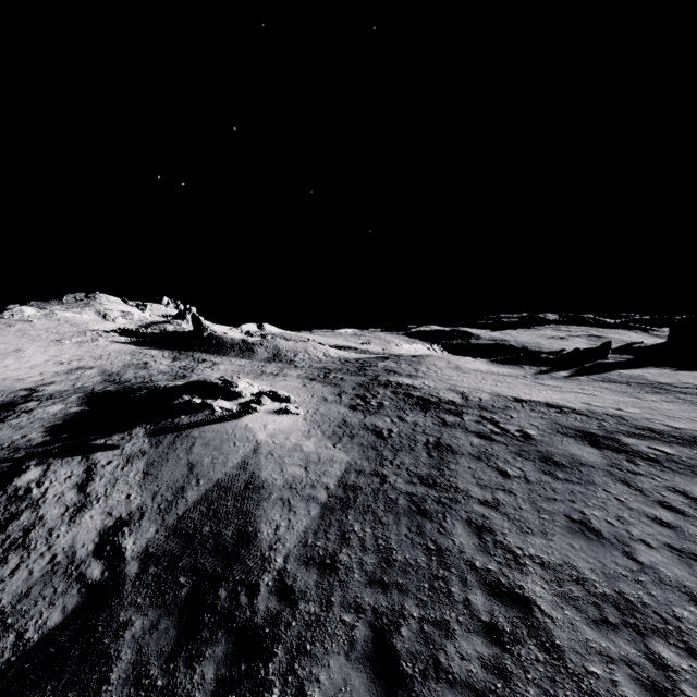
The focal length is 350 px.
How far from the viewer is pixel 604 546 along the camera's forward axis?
803cm

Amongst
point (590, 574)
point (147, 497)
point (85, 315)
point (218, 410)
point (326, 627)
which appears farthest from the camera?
point (85, 315)

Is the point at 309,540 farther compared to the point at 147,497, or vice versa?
the point at 147,497

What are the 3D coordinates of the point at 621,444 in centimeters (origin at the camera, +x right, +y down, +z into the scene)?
(1065, 376, 1360)

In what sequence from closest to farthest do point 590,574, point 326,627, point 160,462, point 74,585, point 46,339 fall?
point 326,627 → point 590,574 → point 74,585 → point 160,462 → point 46,339

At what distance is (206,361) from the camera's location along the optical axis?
41094 mm

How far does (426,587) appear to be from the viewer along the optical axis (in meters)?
7.31

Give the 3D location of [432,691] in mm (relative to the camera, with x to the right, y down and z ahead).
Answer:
(1300, 5275, 5367)

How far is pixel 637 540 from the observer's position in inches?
319

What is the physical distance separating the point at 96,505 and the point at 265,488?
4966 mm

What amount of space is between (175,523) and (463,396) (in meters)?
16.7

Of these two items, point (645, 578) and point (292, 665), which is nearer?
point (292, 665)

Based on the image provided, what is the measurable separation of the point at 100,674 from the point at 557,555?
30.5 feet

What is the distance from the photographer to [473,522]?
923 cm

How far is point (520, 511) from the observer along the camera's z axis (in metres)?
9.60

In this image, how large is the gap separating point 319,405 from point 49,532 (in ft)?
40.7

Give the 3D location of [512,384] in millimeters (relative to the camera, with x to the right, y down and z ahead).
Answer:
(12235, 2724, 26016)

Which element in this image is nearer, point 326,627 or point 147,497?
point 326,627

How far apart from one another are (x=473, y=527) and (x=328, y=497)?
4365 mm

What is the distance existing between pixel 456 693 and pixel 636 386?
2997cm

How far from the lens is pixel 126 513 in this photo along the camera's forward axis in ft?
34.2

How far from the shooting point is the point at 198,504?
10.9 m

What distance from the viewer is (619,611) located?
6383 millimetres
